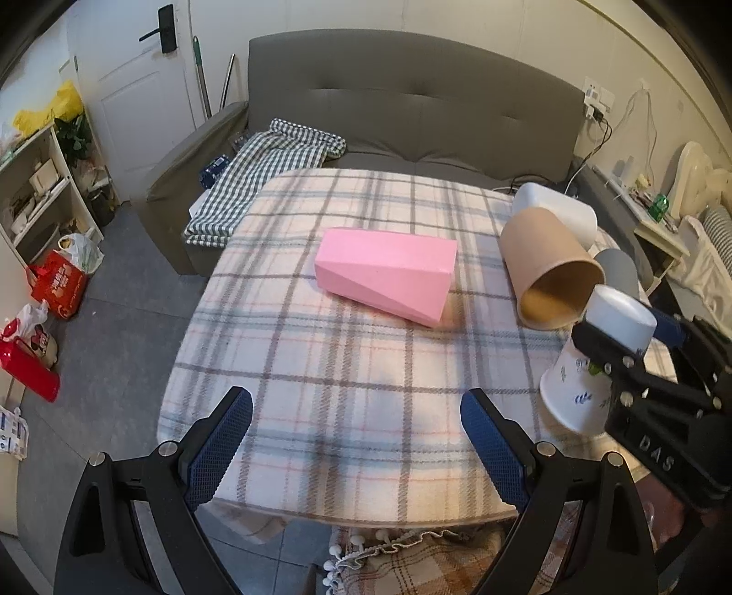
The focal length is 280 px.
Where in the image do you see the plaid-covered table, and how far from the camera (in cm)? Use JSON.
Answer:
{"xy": [320, 366], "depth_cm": 19.3}

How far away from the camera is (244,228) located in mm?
276

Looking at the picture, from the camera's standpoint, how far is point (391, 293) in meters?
0.185

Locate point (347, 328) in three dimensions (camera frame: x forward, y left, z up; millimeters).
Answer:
(212, 6, -12)

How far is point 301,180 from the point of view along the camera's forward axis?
1.101 feet

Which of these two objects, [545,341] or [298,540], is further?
[298,540]

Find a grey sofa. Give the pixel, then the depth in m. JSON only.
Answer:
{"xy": [412, 105], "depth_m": 0.679}

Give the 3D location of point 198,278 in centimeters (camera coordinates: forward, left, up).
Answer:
(90.3, 56.8, 12.5)

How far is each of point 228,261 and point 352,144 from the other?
74.8cm

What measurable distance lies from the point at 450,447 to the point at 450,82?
91.8 centimetres

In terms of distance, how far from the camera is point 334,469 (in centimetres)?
15.4

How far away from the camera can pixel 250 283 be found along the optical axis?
0.765 feet

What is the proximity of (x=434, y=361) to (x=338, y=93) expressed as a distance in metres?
0.868

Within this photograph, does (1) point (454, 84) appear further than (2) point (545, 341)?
Yes

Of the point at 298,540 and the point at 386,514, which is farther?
the point at 298,540

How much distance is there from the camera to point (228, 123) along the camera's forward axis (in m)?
0.696

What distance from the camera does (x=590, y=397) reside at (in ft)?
0.419

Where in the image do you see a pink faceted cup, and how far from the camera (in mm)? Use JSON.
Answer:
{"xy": [389, 275], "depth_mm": 181}

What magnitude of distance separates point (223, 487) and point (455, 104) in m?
0.982

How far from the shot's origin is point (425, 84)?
0.621m

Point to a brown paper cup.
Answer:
(549, 270)
